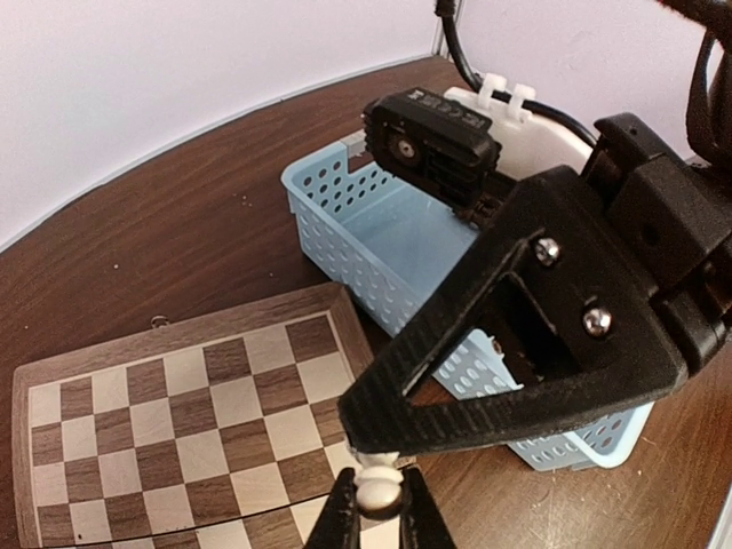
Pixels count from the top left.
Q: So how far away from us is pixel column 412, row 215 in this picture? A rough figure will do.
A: about 366 millimeters
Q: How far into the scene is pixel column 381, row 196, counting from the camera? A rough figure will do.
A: about 370 millimeters
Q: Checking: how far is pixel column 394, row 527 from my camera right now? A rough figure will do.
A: about 197 millimeters
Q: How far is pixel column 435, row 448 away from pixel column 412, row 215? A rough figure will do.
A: about 308 millimeters
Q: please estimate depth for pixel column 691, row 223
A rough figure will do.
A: about 66 millimeters
